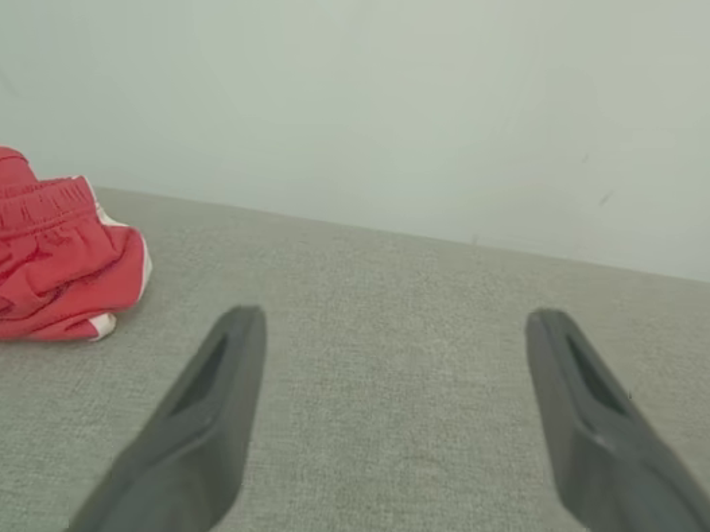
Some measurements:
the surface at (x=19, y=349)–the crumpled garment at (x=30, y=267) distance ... 4 centimetres
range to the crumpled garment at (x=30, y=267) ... 30 centimetres
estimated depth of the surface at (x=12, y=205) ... 30 centimetres
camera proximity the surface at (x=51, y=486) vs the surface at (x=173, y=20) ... the surface at (x=51, y=486)
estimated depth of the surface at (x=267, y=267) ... 39 centimetres
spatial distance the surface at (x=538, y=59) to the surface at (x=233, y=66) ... 28 centimetres
